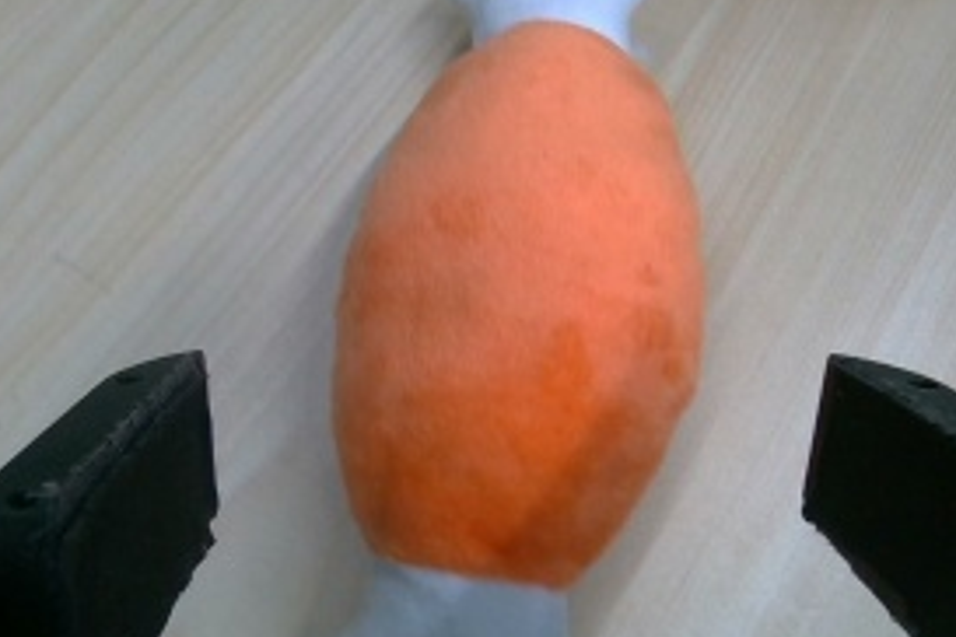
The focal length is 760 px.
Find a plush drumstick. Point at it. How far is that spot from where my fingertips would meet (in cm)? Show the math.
Where the fingertips would meet: at (509, 397), depth ≈ 11.4 cm
Plush drumstick: at (520, 309), depth ≈ 13.8 cm
Ahead = object depth − fingertip depth = 13.8 − 11.4 = 2.4 cm
Right of the fingertips ≈ 0.4 cm
Down from the fingertips ≈ -1.4 cm
Straight-line distance = √(ahead² + right² + down²) = √(2.4² + 0.4² + (-1.4)²) = 2.8 cm
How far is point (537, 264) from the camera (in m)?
0.14
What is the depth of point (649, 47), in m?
0.22
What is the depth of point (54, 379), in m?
0.18
